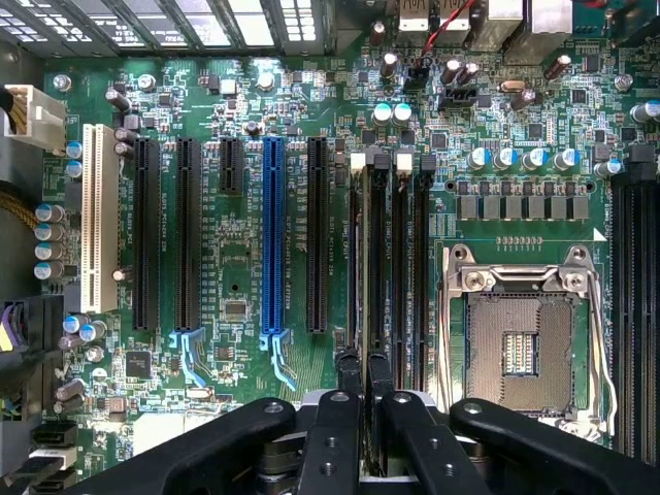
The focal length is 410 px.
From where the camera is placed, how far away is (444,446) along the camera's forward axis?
0.278ft

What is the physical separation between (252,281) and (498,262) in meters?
0.117

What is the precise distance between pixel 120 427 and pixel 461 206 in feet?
0.637

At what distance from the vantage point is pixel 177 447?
0.085 metres

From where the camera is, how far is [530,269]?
18.9 centimetres

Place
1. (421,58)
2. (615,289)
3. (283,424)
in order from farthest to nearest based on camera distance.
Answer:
1. (615,289)
2. (421,58)
3. (283,424)

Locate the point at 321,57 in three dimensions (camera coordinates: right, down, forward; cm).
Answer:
(-0.4, -9.4, 19.5)

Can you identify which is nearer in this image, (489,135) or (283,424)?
(283,424)

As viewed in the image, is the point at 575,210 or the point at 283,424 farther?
the point at 575,210

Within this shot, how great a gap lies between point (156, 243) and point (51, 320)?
0.060 metres

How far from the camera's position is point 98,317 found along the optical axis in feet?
0.641

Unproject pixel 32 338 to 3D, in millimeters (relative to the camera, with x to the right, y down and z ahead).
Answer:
(-131, 38, 177)

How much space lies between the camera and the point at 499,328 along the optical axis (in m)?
0.189

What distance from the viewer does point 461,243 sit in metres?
0.190

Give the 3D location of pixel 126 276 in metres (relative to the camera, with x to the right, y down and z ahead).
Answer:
(-0.094, 0.011, 0.187)

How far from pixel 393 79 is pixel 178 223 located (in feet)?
0.401

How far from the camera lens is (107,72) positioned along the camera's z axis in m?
0.196

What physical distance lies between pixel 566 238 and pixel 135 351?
213mm

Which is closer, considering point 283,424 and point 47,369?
point 283,424

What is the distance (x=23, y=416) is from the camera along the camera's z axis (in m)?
0.172

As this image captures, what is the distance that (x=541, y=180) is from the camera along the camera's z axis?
0.191 metres

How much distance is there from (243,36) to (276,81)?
0.024m

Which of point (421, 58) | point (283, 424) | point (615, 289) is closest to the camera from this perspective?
point (283, 424)
